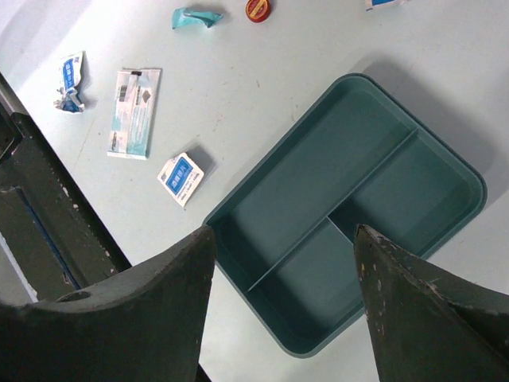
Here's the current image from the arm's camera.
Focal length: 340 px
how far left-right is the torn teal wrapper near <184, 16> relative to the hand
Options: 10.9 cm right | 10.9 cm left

10.9 cm left

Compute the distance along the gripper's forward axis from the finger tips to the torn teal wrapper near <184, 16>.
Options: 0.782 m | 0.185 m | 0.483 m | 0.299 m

0.299 m

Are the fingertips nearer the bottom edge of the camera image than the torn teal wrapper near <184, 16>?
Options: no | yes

yes

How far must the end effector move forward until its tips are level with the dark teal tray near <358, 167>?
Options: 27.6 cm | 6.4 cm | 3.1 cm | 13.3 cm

13.3 cm

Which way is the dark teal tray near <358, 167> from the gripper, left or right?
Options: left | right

right

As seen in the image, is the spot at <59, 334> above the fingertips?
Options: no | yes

no

